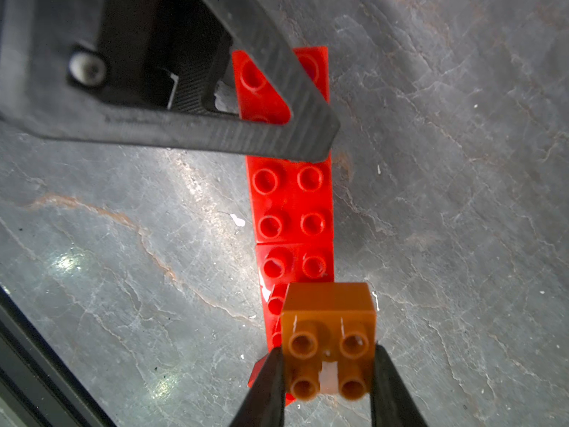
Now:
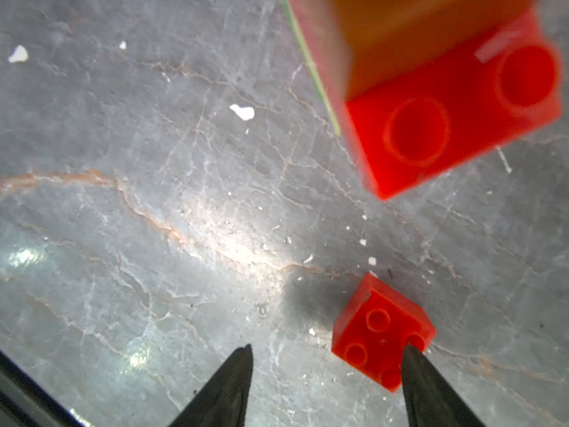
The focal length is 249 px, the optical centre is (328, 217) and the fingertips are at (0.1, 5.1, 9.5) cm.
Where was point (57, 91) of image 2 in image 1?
[111, 155]
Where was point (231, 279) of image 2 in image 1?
[200, 312]
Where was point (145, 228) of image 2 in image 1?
[150, 263]
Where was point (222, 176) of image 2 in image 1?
[213, 252]
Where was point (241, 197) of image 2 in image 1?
[221, 268]
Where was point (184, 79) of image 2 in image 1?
[205, 186]
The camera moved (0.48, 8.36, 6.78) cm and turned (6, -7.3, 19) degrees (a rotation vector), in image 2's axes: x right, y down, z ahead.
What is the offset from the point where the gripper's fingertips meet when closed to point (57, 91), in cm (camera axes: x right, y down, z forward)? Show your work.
In image 1: (111, 155)
Lens distortion: small
Corrected for the turn = (111, 155) rotated by (-6, 7.3, -19) degrees = (159, 247)
Shift in y = 247 - 91 = 156 px
Pixels from centre = 247 - 217 = 30 px
Depth = (focal length * move down - pixels from centre * move ahead) / shift = (249 * 8.36 - 30 * 6.78) / 156 = (2081.64 - 203.4) / 156 = 1878.24 / 156 = 12.0 cm
Right of the camera: about -13.1 cm
Down from the camera: about -5.8 cm
Offset = (right, down, depth) - fingertips = (-13.1, -5.8, 12.0) - (0.1, 5.1, 9.5) = (-13.2, -10.9, 2.5) cm
Would closing now pinch that exact spot? no
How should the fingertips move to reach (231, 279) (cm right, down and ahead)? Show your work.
In image 1: (200, 312)
Lens distortion: small, but non-square pixels can throw off triangulation
Estimated depth: about 12.5 cm
Right of the camera: about -4.8 cm
Down from the camera: about 2.9 cm
Offset = (right, down, depth) - fingertips = (-4.8, 2.9, 12.5) - (0.1, 5.1, 9.5) = (-4.9, -2.2, 3.0) cm
Would closing now pinch that exact spot? no
